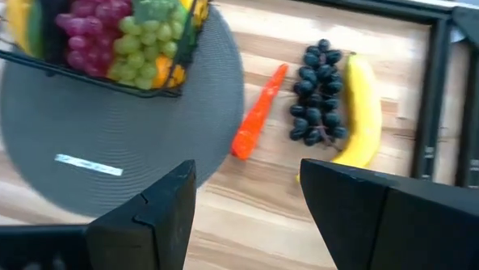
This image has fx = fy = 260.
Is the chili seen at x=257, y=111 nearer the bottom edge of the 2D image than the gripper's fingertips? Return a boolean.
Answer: False.
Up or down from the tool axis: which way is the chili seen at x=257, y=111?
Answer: Down.
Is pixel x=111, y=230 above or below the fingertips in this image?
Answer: Below.
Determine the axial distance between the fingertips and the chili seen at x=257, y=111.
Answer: Roughly 24.0 cm.
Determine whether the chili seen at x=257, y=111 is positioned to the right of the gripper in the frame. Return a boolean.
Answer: true
